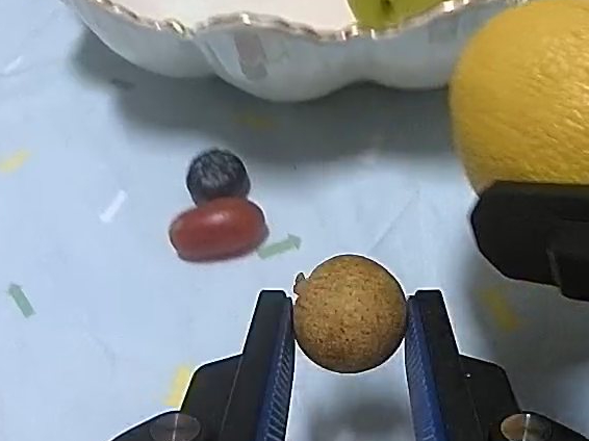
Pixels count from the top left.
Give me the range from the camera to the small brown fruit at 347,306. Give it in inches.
It's roughly 4.4 inches from the lens.
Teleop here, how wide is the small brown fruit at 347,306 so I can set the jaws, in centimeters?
About 2.1 centimeters, judging by the image.
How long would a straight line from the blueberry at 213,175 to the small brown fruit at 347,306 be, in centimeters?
Roughly 11.2 centimeters.
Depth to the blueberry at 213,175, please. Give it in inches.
Looks like 8.4 inches.
